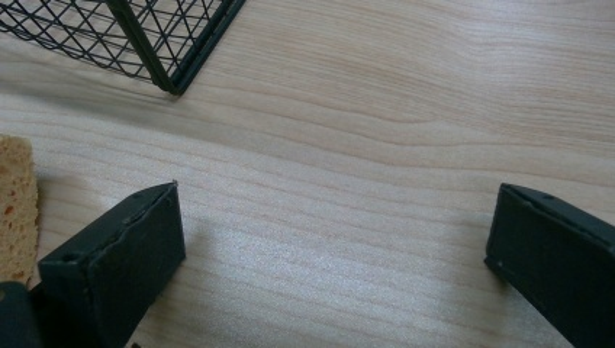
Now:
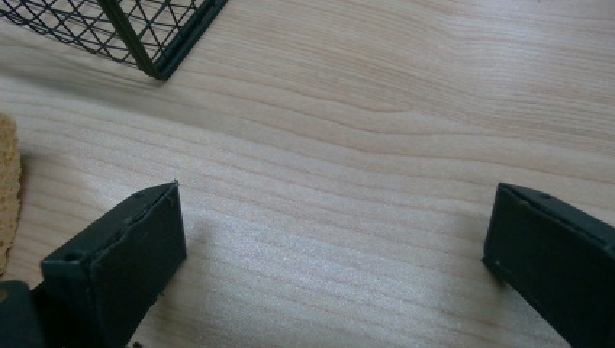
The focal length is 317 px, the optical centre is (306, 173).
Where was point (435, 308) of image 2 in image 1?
[476, 327]
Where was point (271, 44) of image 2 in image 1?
[288, 54]
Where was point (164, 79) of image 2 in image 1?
[179, 93]
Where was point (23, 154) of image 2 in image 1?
[39, 177]
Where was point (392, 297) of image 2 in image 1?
[431, 318]
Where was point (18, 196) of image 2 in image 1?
[36, 222]
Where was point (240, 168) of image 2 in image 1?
[264, 186]
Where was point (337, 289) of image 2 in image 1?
[374, 311]
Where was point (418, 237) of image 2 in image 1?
[453, 253]
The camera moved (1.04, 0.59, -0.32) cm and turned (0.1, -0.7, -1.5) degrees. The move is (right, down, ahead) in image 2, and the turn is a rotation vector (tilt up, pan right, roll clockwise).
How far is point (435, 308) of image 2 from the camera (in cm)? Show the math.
Same point in image 1: (476, 327)
Lens distortion: small
With the camera's turn undone = (476, 327) rotated by (-0.1, 0.7, 1.5) degrees = (477, 333)
Disparity in x = 477 − 435 = 42 px
Pixels from centre = 477 − 306 = 171 px
Depth = (focal length × move right − pixels from centre × move ahead) ÷ disparity = (317 × 1.04 − 171 × (-0.32)) ÷ 42 = (329.68 − (-54.72)) ÷ 42 = 384.4 ÷ 42 = 9.2 cm
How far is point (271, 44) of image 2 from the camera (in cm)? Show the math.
Same point in image 1: (288, 54)
Lens distortion: small
With the camera's turn undone = (288, 54) rotated by (-0.1, 0.7, 1.5) degrees = (295, 54)
Disparity in x = 295 − 271 = 24 px
Pixels from centre = 295 − 306 = -11 px
Depth = (focal length × move right − pixels from centre × move ahead) ÷ disparity = (317 × 1.04 − (-11) × (-0.32)) ÷ 24 = (329.68 − 3.52) ÷ 24 = 326.16 ÷ 24 = 13.6 cm
